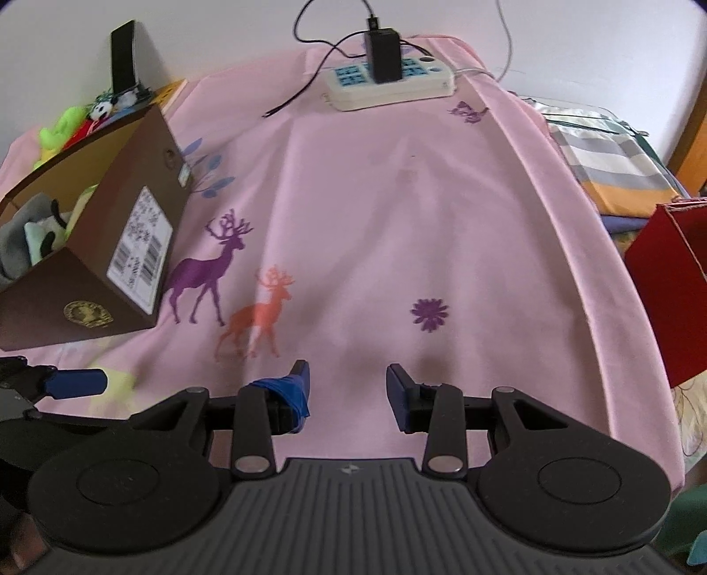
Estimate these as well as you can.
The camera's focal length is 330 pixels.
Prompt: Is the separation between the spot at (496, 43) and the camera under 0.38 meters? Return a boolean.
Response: False

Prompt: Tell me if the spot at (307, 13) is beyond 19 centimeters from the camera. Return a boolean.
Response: True

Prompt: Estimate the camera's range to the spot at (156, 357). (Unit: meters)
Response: 0.226 meters

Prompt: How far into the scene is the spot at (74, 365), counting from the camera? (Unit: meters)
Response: 0.228 meters

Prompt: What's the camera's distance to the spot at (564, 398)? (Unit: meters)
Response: 0.178 meters

